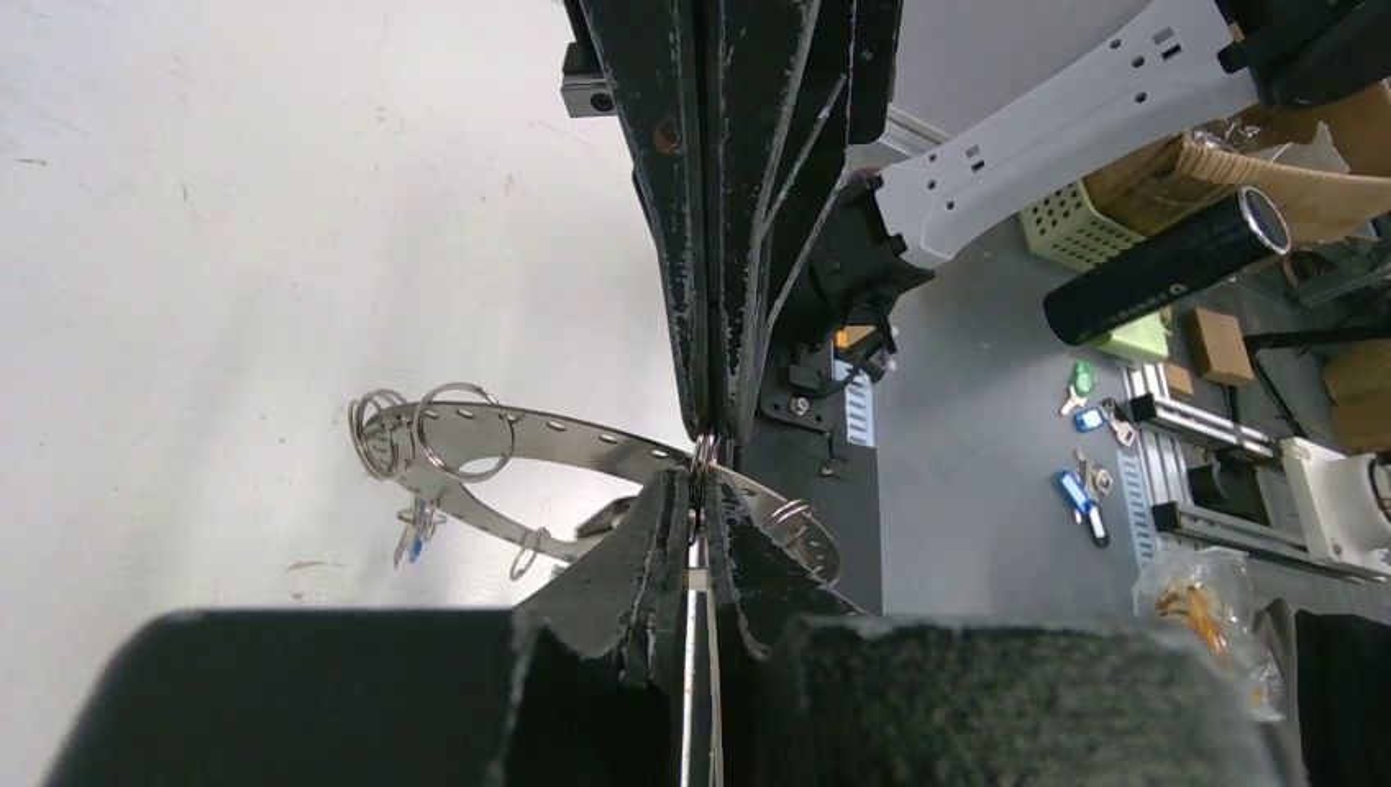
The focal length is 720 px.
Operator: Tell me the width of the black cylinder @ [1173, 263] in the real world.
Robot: 6.6cm
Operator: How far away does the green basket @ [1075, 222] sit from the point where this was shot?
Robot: 74.7cm
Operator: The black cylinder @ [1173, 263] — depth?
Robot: 67.6cm
